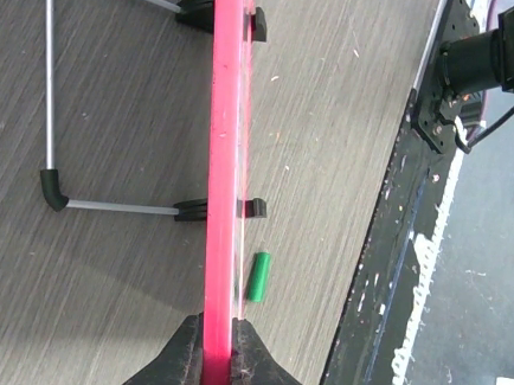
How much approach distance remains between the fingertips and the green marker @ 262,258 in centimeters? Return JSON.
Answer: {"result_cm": 19.7}
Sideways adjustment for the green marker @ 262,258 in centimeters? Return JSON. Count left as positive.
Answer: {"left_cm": -3.6}
